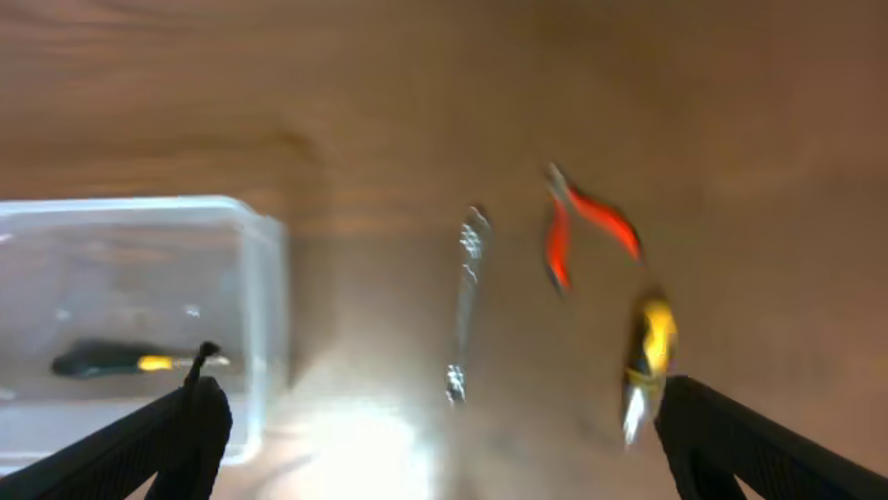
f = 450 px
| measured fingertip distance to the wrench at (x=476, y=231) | 31.1 cm. |
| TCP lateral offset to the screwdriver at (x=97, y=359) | Left: 31.3 cm. |
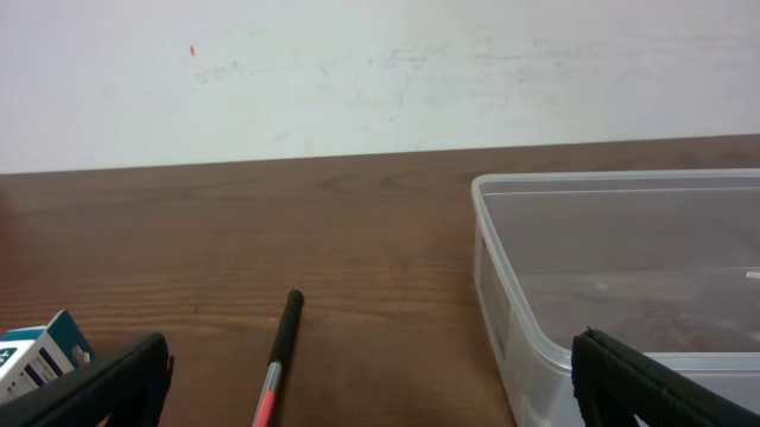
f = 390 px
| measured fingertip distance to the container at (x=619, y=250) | 33.3 cm. |
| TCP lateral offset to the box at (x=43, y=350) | Left: 19.2 cm. |
